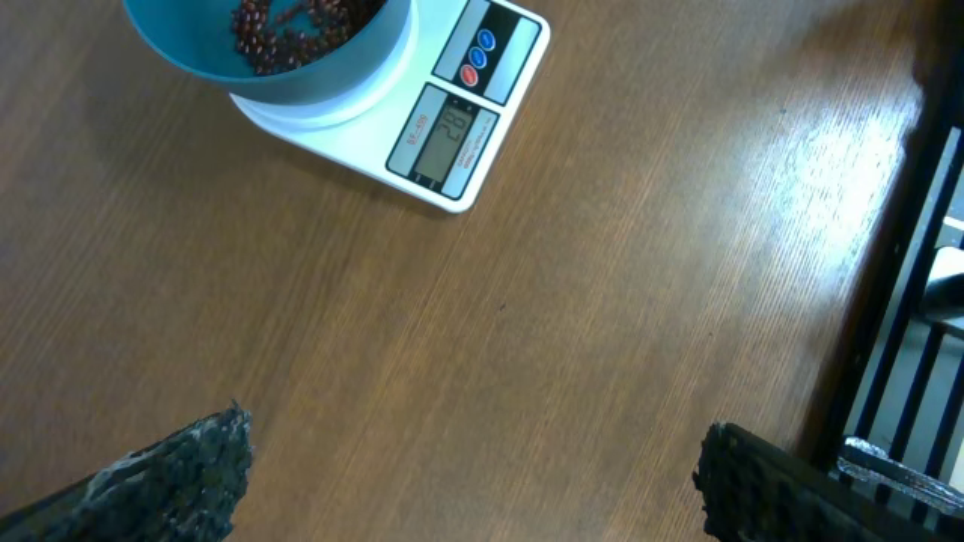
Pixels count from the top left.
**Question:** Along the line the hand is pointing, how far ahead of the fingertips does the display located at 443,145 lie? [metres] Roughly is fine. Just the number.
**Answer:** 0.26

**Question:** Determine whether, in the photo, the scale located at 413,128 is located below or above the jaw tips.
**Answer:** Above

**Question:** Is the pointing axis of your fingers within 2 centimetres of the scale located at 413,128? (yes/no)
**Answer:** No

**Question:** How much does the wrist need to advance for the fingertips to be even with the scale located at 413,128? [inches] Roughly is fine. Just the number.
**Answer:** 11

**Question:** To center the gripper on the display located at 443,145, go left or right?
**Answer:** left

